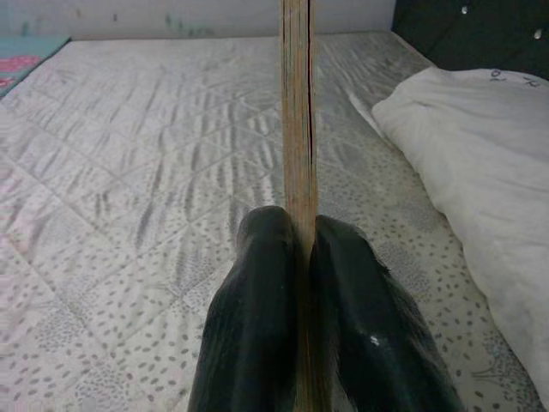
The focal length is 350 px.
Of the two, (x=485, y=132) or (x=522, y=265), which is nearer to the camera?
(x=522, y=265)

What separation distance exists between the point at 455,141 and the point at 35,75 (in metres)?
1.084

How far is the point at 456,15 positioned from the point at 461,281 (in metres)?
0.799

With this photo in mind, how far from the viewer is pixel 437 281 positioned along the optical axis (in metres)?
0.481

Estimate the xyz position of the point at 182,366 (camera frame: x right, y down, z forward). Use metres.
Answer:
(-0.102, 0.173, 0.386)

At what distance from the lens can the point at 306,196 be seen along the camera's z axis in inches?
3.63

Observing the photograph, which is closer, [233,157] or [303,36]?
[303,36]

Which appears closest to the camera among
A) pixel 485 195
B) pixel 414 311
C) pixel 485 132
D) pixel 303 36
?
pixel 414 311

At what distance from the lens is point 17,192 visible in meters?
0.609

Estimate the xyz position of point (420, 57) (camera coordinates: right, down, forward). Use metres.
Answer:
(0.450, -0.465, 1.100)

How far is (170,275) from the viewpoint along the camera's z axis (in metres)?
0.477

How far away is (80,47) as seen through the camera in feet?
3.847

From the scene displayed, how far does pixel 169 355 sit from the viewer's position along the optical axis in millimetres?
395

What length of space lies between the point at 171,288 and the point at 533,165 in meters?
0.479

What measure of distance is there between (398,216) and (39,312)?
0.522m

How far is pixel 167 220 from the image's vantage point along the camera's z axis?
0.558 meters

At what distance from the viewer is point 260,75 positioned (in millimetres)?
1001

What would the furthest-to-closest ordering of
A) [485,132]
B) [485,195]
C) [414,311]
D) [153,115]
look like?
[153,115], [485,132], [485,195], [414,311]

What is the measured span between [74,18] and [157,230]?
1.082m

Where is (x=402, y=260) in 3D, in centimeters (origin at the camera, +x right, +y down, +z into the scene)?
(18.1, 7.7, 50.8)

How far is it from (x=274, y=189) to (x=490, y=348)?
1.248 ft

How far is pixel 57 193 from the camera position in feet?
1.990

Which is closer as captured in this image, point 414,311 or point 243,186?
point 414,311
